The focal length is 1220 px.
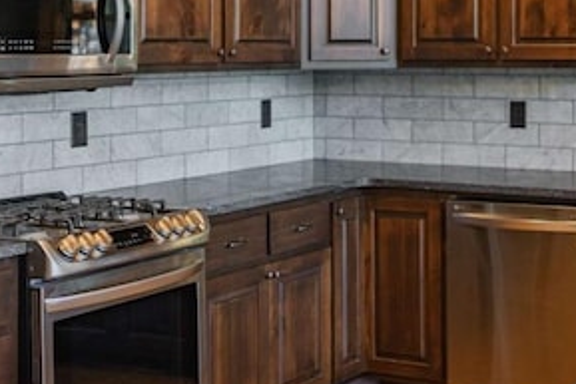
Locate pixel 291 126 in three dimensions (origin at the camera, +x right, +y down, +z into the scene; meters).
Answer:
(0.02, -0.28, 5.28)

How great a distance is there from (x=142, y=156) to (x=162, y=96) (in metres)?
0.25

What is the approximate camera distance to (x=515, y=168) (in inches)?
196

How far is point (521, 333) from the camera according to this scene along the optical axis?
14.5ft

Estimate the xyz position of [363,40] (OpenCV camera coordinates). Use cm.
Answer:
(30, -59, 476)

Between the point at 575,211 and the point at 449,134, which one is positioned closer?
the point at 575,211

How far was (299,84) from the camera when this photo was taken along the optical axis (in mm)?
5309

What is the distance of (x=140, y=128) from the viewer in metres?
4.43

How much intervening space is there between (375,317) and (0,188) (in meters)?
1.59

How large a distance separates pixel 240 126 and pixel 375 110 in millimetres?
660

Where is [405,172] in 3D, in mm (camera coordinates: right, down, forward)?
(468, -80, 4873)

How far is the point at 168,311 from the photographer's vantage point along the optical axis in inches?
143

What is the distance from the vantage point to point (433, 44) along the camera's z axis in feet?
15.6

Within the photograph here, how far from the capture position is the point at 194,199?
13.3 feet

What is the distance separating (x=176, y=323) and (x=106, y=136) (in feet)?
2.91

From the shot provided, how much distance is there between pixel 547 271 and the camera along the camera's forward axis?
4.33m

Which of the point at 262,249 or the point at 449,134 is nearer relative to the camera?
the point at 262,249

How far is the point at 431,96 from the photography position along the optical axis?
202 inches

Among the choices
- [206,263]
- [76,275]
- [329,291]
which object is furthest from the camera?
[329,291]

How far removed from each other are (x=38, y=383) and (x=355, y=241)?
175cm

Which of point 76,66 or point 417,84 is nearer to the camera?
point 76,66

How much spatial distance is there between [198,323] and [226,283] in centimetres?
26

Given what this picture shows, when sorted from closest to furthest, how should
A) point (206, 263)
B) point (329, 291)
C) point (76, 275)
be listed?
point (76, 275), point (206, 263), point (329, 291)
